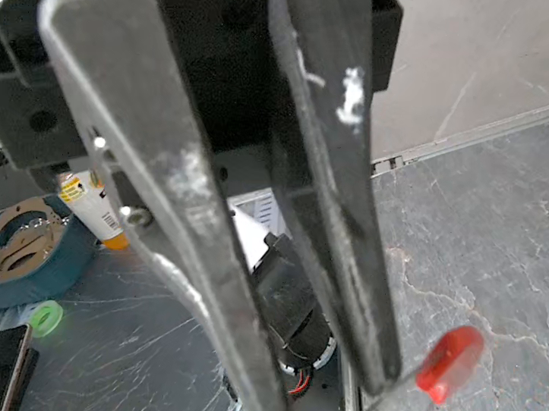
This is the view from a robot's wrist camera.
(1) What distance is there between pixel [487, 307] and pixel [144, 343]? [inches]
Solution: Approx. 16.4 inches.
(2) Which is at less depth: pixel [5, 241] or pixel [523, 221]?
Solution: Pixel [523, 221].
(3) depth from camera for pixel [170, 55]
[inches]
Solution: Approx. 3.8 inches.
